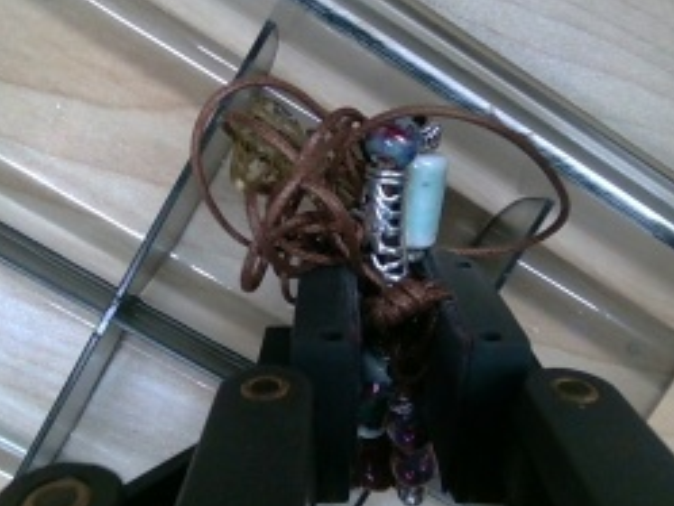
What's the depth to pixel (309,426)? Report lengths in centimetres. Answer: Approx. 6.4 cm
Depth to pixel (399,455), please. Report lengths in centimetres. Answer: Approx. 9.3 cm
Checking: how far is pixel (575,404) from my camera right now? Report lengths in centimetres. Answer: Approx. 6.8 cm
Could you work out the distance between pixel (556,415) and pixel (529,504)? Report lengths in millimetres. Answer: Approx. 12 mm
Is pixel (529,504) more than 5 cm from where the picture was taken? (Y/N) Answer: Y
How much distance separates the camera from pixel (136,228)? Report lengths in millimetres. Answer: Approx. 130 mm
